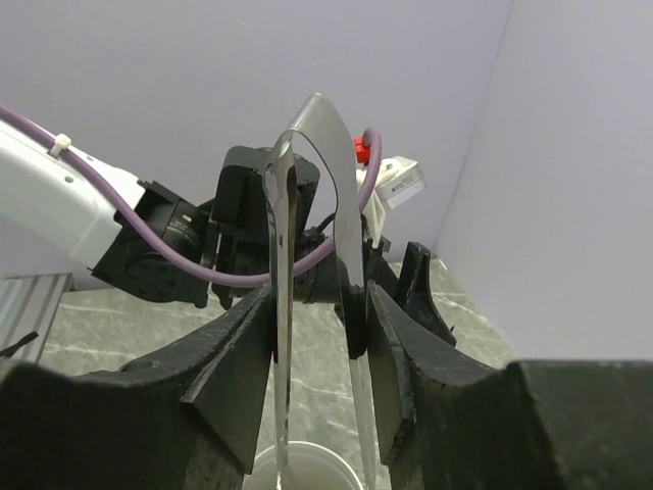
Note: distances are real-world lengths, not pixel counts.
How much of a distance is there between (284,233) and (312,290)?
0.746ft

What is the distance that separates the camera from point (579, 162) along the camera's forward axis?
0.548 metres

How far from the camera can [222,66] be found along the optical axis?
1.862ft

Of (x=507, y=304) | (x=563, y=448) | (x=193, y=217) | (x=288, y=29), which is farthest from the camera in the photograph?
(x=507, y=304)

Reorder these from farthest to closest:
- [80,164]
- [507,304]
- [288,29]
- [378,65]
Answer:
[507,304] > [378,65] > [288,29] > [80,164]

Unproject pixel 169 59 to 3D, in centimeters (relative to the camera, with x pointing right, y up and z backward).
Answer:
(-22.5, 25.0, -54.4)

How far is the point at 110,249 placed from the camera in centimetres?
27.5

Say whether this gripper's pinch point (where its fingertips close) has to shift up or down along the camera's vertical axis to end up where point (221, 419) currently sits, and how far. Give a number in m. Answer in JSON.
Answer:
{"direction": "down", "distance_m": 0.018}

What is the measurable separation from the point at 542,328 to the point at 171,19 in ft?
2.264

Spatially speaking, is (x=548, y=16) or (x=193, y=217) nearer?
(x=193, y=217)

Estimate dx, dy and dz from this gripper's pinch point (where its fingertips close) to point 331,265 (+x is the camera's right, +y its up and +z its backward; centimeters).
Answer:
(0.3, 0.0, -18.0)

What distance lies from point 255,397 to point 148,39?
1.842ft

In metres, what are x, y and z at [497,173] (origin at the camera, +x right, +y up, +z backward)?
(0.287, 0.122, -0.702)

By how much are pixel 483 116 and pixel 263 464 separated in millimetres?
664

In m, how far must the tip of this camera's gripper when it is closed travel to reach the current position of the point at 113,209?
0.189

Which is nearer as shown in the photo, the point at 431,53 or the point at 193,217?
the point at 193,217

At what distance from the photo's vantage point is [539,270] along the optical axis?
62.3 cm

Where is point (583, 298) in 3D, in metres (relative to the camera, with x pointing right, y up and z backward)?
(0.345, -0.077, -0.551)

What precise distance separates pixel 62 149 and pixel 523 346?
667 millimetres

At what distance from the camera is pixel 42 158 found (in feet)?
0.827

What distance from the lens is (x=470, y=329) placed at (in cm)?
69.8

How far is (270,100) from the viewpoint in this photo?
614 mm

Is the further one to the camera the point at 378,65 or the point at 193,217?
the point at 378,65

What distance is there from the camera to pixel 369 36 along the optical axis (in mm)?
603

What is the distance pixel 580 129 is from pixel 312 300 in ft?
1.503

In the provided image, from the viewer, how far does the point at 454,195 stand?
0.821 meters

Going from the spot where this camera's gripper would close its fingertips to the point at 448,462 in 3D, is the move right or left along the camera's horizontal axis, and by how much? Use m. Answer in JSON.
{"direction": "right", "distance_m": 0.020}
